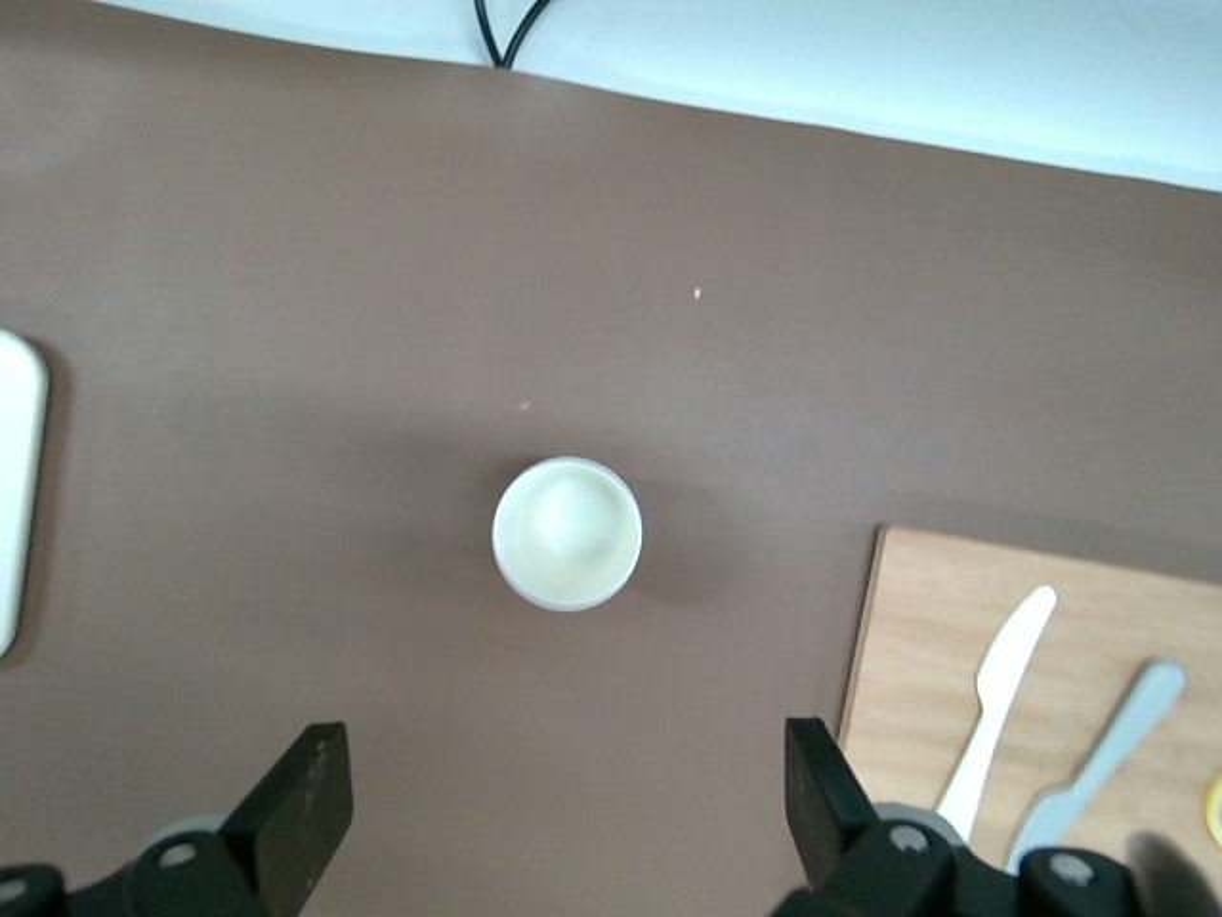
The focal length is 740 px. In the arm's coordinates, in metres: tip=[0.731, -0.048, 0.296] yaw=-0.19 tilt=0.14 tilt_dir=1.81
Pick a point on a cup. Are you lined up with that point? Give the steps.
Cup: pixel (592, 549)
Spot straight below the gripper: (617, 574)
Error right in the picture: about -0.014 m
Error up in the picture: about 0.011 m
Picture right, in the arm's axes = (cos(yaw), sin(yaw)) = (cos(-0.19), sin(-0.19)) = (0.982, -0.189)
Picture up, in the arm's axes = (-sin(yaw), cos(yaw)) = (0.189, 0.982)
Move = error right * picture right + error up * picture up = -0.014 * (0.982, -0.189) + 0.011 * (0.189, 0.982) = (-0.012, 0.013) m
Target = tip + move = (0.731, -0.048) + (-0.012, 0.013) = (0.719, -0.035) m
Distance to move = sqrt((-0.012)^2 + 0.013^2) = 0.018 m
Lined up (within 0.02 m)? 0.018 < 0.02, so yes
